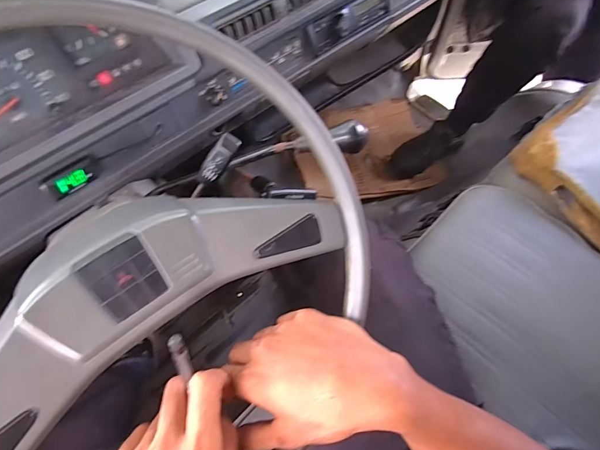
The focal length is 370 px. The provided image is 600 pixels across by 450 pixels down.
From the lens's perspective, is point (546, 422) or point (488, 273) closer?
point (546, 422)

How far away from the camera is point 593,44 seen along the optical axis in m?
1.07

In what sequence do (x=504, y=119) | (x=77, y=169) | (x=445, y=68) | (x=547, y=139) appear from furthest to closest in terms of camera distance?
1. (x=445, y=68)
2. (x=504, y=119)
3. (x=547, y=139)
4. (x=77, y=169)

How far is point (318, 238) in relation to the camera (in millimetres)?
322

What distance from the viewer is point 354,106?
49.23 inches

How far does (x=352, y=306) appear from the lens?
12.82 inches

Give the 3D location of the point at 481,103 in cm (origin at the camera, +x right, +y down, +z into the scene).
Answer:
(51.8, -34.6, 105.0)

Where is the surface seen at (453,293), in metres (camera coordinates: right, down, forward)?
(0.242, 0.108, 0.581)

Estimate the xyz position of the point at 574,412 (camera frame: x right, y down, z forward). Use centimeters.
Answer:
(37.8, 25.8, 50.6)

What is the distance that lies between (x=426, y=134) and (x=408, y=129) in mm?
139

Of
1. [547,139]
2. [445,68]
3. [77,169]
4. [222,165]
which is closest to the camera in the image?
[222,165]

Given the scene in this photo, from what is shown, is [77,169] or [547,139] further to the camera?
[547,139]

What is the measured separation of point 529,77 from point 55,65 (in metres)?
0.99

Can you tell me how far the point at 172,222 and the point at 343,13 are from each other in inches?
20.01

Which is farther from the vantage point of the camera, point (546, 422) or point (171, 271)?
point (546, 422)

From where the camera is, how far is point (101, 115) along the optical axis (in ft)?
1.32

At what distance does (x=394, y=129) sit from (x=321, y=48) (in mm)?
681

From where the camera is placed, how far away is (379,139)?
1.25 m

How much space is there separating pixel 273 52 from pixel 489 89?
713 mm

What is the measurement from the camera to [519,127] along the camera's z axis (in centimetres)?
105.4

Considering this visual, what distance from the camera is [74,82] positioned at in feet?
1.45

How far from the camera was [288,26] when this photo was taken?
1.717 feet

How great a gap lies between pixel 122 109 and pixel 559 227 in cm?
71.3
